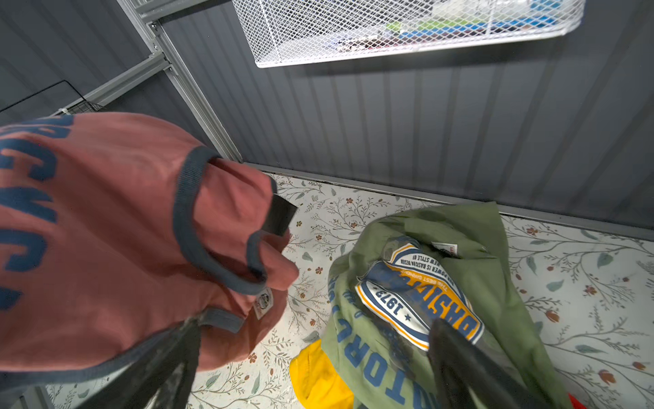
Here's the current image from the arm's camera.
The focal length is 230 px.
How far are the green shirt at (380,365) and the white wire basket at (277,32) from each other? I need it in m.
approx 0.432 meters
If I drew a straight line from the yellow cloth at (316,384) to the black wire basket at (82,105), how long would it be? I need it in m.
Around 0.710 meters, point to point.
